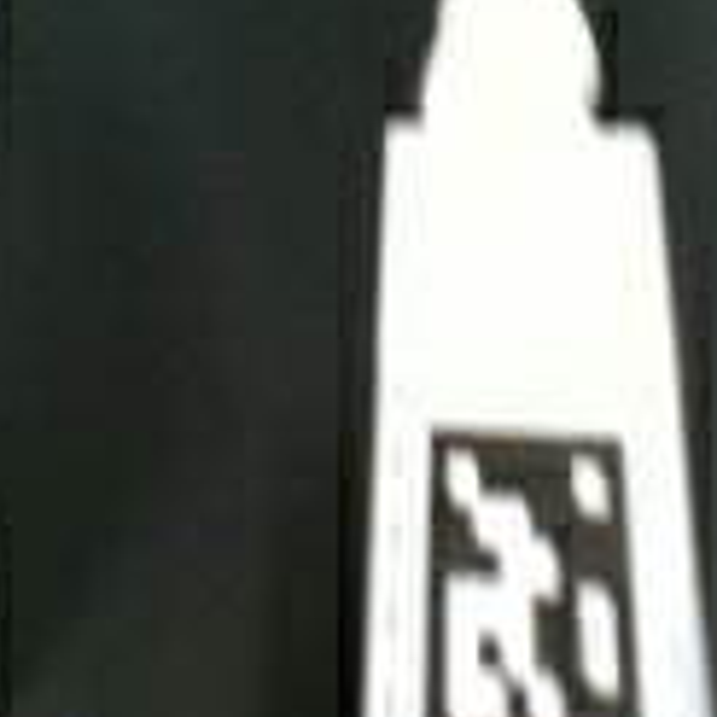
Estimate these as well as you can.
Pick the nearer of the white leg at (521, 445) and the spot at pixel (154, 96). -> white leg at (521, 445)
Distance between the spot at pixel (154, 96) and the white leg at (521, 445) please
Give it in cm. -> 8.5
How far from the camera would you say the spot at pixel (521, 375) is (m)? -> 0.089
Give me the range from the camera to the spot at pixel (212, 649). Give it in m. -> 0.116
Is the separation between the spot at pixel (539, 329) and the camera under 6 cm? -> nope
